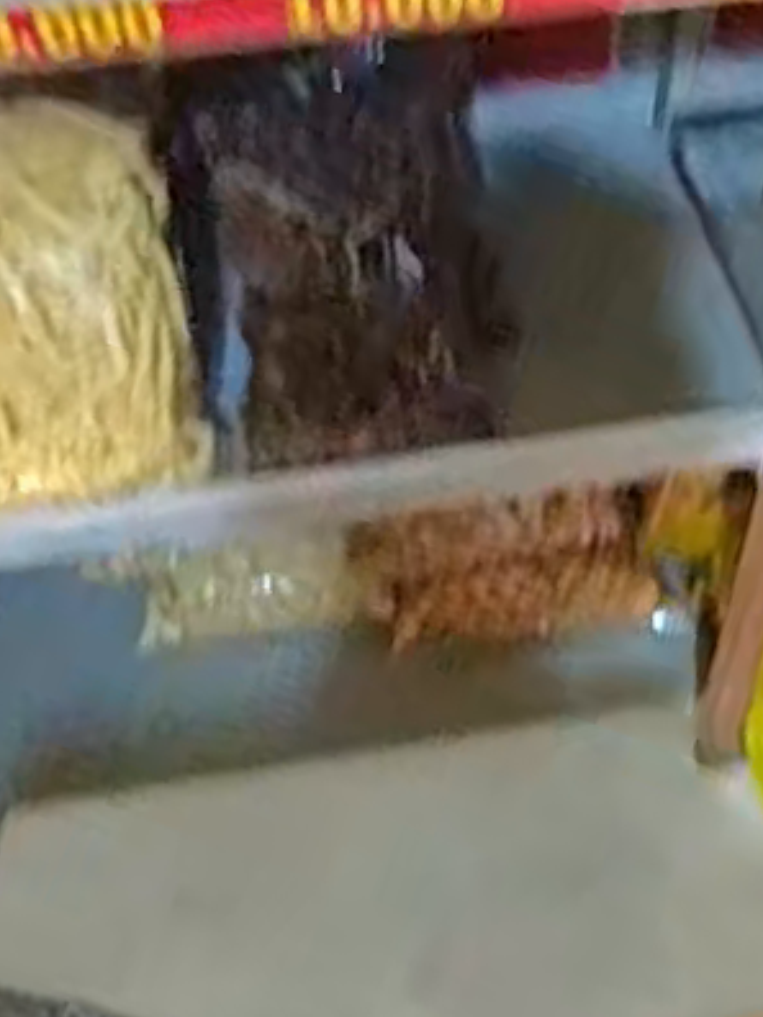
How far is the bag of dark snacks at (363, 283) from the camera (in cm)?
85.5
